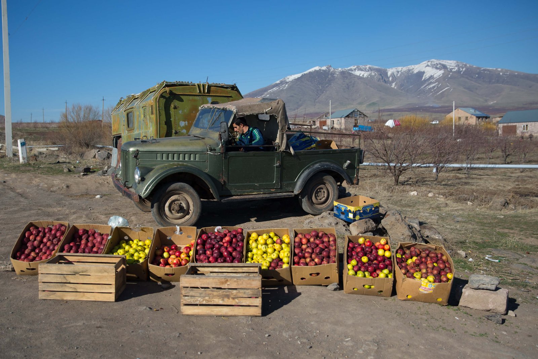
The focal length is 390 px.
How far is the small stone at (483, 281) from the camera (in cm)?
438.7
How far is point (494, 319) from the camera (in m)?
4.141
